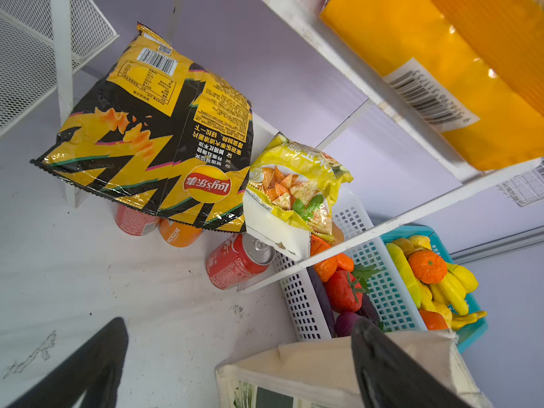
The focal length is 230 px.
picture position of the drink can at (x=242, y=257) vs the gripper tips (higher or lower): Higher.
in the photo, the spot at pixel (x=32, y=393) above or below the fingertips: Below.
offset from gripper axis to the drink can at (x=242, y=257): Right by 0.4 cm and down by 10.9 cm.
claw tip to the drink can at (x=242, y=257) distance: 20.8 cm.
